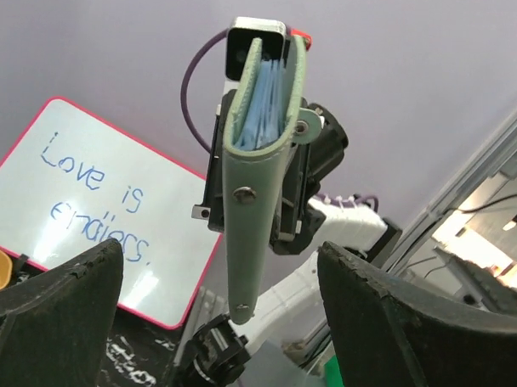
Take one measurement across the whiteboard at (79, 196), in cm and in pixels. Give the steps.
Actual size: about 41.6 cm
Edges: (3, 160), (210, 259)
Size in the image = sqrt((210 - 3)^2 + (259 - 160)^2) = 229 px
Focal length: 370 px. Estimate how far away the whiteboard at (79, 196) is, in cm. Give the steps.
Distance from the camera = focal length * actual size / size in the image = 370 * 41.6 / 229 = 67.2 cm
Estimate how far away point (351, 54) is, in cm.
69.2
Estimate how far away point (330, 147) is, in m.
0.346
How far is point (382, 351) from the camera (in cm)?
8.9
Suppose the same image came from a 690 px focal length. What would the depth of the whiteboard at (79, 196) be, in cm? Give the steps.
Distance from the camera = focal length * actual size / size in the image = 690 * 41.6 / 229 = 125.3 cm
